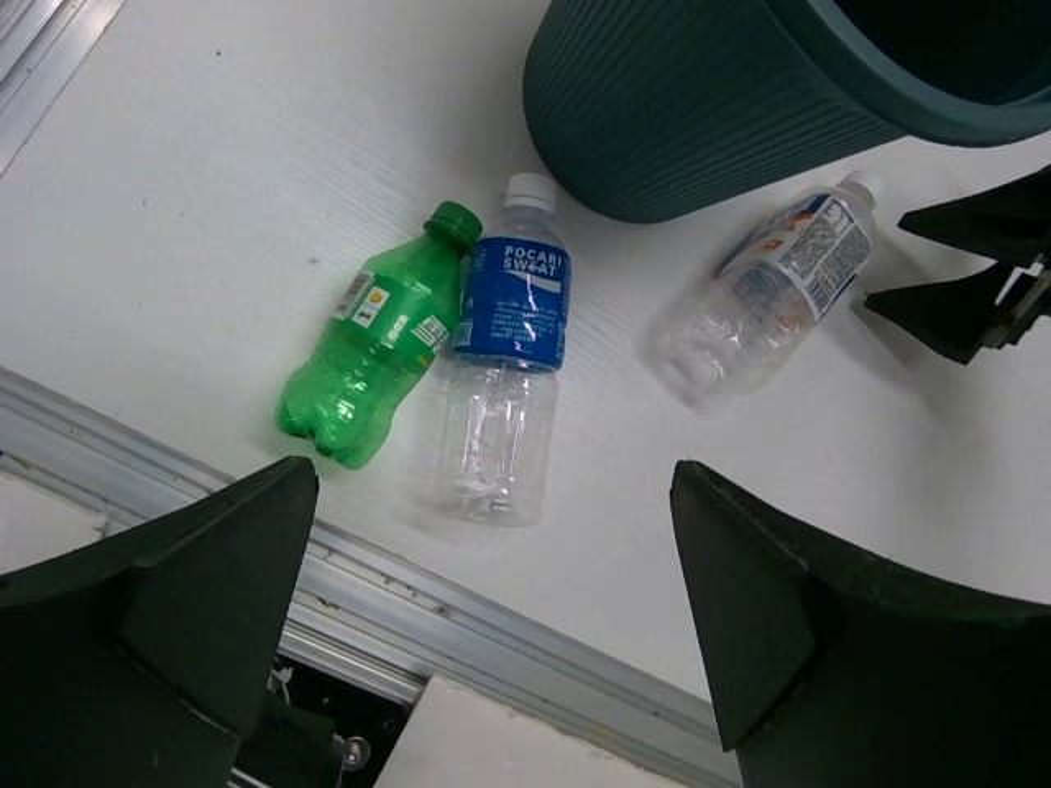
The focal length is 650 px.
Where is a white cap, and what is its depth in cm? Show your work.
Location: (531, 189)
Opposite edges: (507, 187), (556, 196)
Span in the image = √((556 − 507)² + (196 − 187)²) = 50 px
Real span ≈ 3.0 cm
Distance from the camera = focal length × real span / span in the image = 650 × 3.0 / 50 = 39.0 cm
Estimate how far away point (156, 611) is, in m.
0.08
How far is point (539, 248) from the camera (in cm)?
36.6
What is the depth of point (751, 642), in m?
0.10
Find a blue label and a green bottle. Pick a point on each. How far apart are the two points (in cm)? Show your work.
Blue label: at (516, 291), depth ≈ 36.1 cm
Green bottle: at (396, 316), depth ≈ 33.8 cm
Gap in the image plane ≈ 6.5 cm
Depth gap = 36.1 − 33.8 = 2.3 cm
Total distance = √(gap in the image plane² + depth gap²) = √(6.5² + 2.3²) = 6.9 cm
